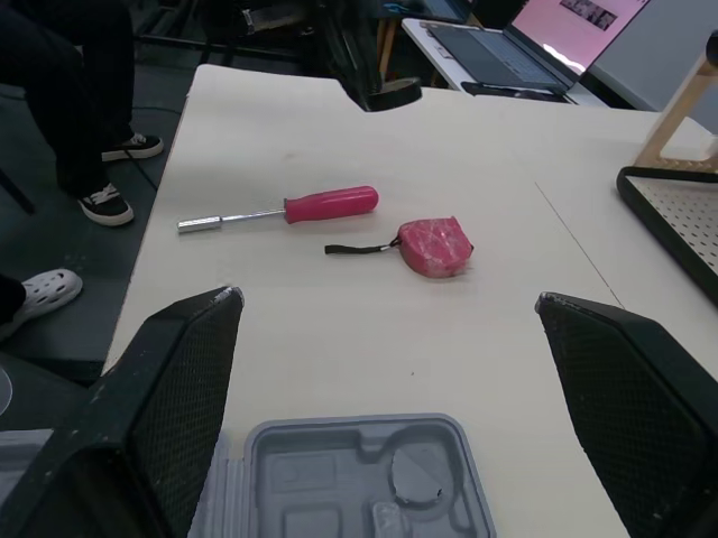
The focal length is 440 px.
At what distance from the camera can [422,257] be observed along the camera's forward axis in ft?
1.149

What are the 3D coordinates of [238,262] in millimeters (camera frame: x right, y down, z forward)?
(-92, -6, 338)

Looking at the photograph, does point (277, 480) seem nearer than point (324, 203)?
Yes

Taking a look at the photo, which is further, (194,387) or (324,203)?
(324,203)

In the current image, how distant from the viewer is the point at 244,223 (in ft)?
1.213

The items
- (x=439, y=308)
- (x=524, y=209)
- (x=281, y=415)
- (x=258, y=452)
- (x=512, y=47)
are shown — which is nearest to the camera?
(x=258, y=452)

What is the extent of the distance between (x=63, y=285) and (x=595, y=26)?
4.463ft

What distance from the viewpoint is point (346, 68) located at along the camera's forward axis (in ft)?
0.933

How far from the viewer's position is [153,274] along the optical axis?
12.44 inches

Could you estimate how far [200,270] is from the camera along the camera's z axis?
0.326 meters

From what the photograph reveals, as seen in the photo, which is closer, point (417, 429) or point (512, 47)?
point (417, 429)

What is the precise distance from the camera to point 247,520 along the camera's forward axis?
0.642ft

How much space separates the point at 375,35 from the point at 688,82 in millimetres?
356

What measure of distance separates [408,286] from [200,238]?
6.72 inches

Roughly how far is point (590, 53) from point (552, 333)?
3.581 feet

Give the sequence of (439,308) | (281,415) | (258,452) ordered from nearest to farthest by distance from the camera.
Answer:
(258,452) < (281,415) < (439,308)

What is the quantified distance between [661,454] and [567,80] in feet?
3.688

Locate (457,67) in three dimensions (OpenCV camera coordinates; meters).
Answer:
(0.223, -0.458, 0.979)

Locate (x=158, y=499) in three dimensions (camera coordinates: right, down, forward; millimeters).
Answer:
(-28, 32, 61)

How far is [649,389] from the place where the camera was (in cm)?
6.6

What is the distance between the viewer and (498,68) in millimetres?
995

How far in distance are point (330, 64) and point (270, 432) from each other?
22.9cm

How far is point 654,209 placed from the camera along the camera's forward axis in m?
0.438
